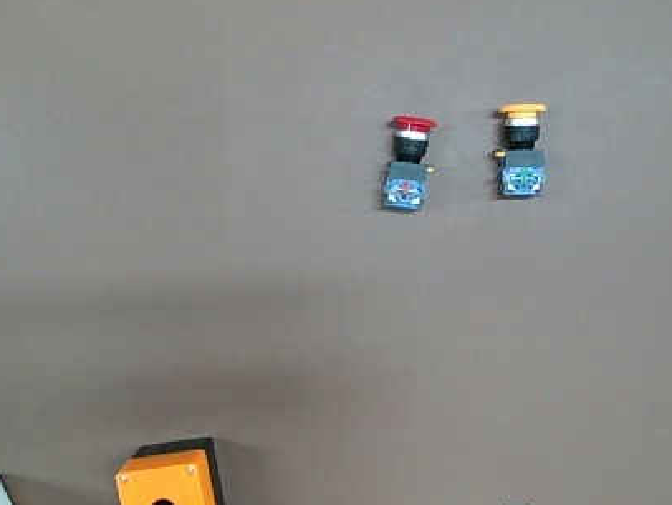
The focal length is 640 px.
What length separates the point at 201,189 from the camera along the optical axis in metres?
0.580

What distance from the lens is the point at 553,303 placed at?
578 mm

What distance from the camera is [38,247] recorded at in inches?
23.27

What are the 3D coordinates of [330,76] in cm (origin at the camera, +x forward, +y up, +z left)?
(56.7, 15.2, 0.5)

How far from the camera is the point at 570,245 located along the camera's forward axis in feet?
1.879

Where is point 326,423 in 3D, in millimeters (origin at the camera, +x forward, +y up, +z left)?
(596, -161, 8)

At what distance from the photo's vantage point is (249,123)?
1.882ft

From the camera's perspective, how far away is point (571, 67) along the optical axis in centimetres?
55.9

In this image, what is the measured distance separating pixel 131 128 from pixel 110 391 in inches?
9.59

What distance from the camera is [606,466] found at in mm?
590

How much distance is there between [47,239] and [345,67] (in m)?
0.310

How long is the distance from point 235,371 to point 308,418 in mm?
81

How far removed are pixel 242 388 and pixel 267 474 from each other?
0.088 m

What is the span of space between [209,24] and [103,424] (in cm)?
37.9

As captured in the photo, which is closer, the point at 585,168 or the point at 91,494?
the point at 585,168

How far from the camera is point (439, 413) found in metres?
0.591

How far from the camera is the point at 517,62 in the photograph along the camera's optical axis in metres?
0.560

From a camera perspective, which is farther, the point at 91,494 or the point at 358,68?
the point at 91,494

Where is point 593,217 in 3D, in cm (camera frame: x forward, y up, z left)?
(57.0, 3.1, -23.1)

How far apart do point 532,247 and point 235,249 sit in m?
0.268
